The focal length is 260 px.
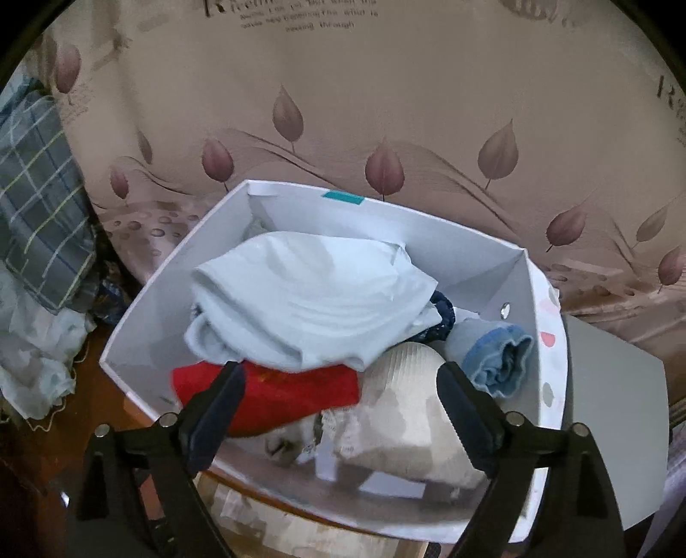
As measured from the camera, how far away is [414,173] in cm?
33.2

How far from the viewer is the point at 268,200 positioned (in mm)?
258

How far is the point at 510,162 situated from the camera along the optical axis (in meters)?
0.255

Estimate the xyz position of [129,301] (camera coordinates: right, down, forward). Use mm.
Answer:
(-795, 42, 755)

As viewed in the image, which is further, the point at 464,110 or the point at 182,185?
the point at 182,185

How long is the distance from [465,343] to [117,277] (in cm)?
106.3

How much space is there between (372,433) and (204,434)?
4.39 inches

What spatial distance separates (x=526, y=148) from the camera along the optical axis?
0.749ft

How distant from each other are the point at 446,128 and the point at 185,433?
1.163 feet

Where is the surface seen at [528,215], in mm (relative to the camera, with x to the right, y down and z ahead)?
(269, -109, 304)

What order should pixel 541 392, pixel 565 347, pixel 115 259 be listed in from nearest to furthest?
pixel 541 392 → pixel 565 347 → pixel 115 259

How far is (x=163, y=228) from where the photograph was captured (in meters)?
0.480

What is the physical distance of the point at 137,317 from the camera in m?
0.155

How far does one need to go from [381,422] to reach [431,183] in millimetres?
315

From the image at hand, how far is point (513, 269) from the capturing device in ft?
0.716

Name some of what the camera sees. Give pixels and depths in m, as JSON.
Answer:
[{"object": "white shoebox", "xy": [146, 308], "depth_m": 0.163}]

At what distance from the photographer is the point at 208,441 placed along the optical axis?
6.8cm

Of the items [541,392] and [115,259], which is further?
[115,259]
